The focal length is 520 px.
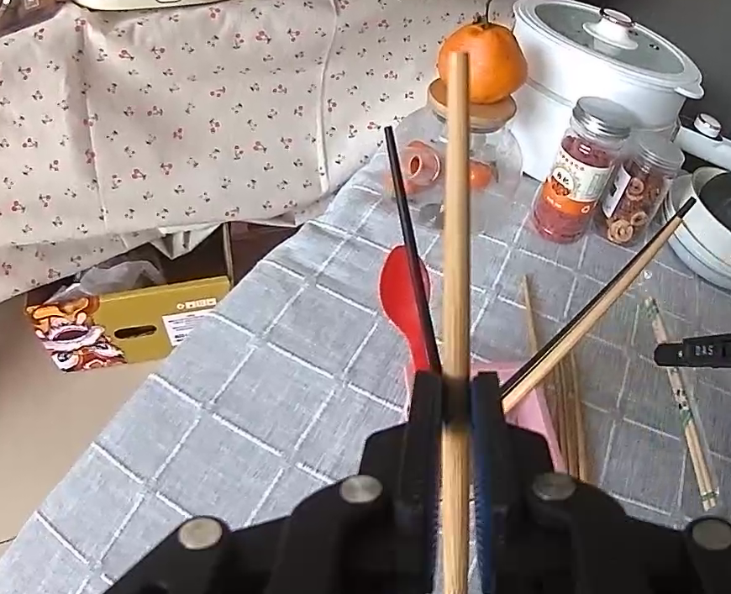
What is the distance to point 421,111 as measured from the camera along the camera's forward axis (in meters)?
0.460

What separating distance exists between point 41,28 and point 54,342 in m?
0.366

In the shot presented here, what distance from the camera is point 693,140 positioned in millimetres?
511

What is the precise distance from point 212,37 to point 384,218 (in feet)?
0.903

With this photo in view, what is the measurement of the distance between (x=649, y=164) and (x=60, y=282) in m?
0.682

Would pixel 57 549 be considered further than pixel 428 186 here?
No

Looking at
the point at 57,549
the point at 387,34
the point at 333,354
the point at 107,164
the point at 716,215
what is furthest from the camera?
the point at 387,34

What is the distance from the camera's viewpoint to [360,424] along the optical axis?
357mm

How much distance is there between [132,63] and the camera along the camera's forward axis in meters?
0.472

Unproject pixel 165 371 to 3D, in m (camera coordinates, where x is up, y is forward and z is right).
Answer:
(-0.057, 0.367, -0.152)

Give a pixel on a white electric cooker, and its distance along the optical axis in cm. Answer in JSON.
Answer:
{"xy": [604, 57], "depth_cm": 42.5}

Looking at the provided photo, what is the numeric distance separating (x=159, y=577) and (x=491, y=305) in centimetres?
40.3

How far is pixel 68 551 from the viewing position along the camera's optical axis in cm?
26.9

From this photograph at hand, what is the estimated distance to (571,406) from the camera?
0.376 metres

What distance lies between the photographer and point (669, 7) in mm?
676

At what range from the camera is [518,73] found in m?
0.397

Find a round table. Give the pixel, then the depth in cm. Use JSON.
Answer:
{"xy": [159, 469], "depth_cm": 31.8}

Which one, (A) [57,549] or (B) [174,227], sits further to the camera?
(B) [174,227]

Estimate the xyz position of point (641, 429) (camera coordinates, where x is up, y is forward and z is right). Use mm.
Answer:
(-113, 367, 219)
